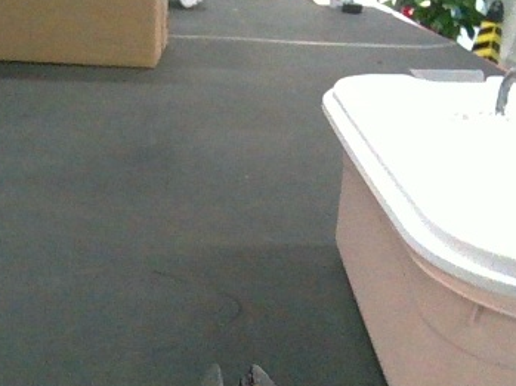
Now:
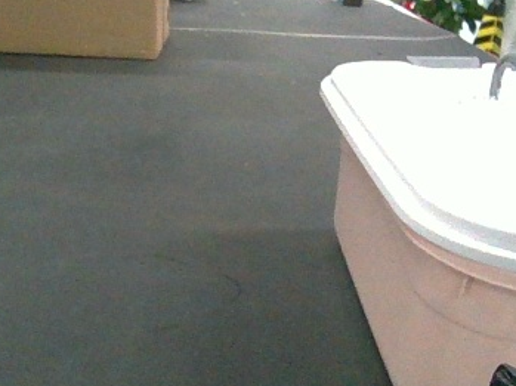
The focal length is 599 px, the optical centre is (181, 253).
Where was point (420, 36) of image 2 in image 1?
[420, 44]
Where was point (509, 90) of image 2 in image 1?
[515, 107]
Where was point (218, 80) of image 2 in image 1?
[217, 89]
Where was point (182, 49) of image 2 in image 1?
[181, 57]
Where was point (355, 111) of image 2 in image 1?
[358, 128]
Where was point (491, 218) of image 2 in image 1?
[502, 245]
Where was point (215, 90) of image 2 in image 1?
[214, 100]
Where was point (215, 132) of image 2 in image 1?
[214, 143]
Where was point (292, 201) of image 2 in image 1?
[292, 215]
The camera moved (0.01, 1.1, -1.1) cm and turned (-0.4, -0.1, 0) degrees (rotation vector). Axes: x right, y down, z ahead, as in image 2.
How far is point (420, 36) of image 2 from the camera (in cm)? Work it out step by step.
Match in image 1: (420, 44)
Lens distortion: small
With the camera's turn undone = (420, 44) rotated by (0.4, 0.1, 0) degrees = (422, 39)
Disparity in y = 39 - 36 = 3 px, too small to triangulate
Estimated depth ~ 153.0 cm
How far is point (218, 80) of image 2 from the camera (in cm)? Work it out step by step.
Match in image 1: (217, 89)
Lens distortion: small
With the camera's turn undone = (217, 89) rotated by (0.4, 0.1, 0) degrees = (218, 84)
Disparity in y = 84 - 80 = 4 px, too small to triangulate
Estimated depth ~ 109.3 cm
